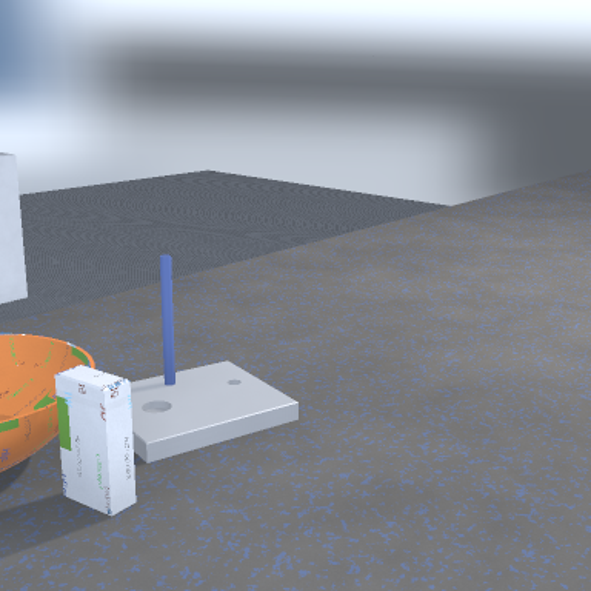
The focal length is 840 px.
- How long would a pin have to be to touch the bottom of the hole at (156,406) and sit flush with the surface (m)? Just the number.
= 0.004
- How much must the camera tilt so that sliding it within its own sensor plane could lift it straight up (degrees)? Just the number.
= 16
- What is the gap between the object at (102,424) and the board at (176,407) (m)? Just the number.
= 0.026
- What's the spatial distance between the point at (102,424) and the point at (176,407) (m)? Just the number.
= 0.085
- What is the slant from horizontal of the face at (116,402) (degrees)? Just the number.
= 90
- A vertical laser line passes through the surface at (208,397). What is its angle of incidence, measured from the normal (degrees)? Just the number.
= 0
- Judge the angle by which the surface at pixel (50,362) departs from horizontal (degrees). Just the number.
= 63
